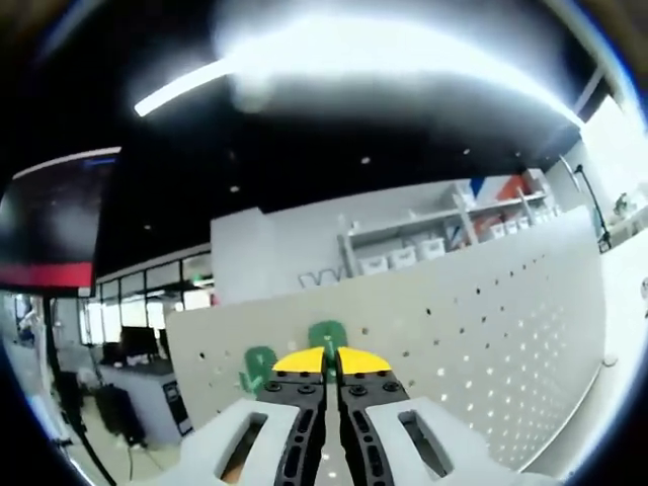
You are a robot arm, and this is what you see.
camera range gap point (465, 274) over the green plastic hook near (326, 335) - 0.9 in
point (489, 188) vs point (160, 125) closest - point (160, 125)
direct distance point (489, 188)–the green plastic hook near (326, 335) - 169.6 in
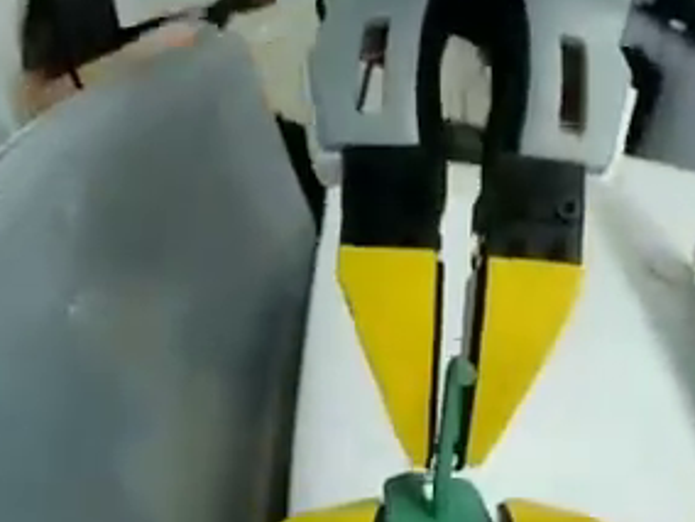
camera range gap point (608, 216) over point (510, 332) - 15.3 in
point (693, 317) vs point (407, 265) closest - point (407, 265)
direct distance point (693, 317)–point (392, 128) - 15.8 in
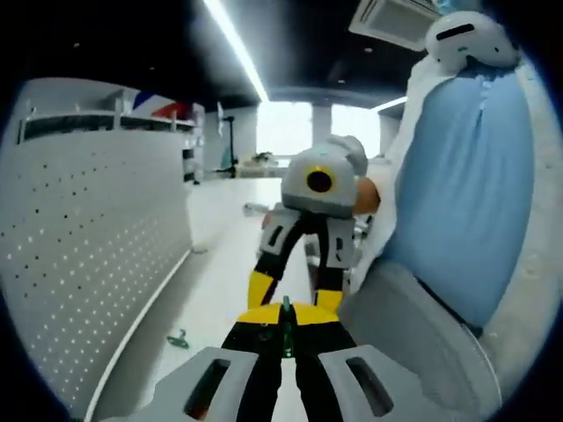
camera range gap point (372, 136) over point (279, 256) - 185.1 in
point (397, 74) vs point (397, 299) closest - point (397, 299)
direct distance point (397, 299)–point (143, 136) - 21.3 in
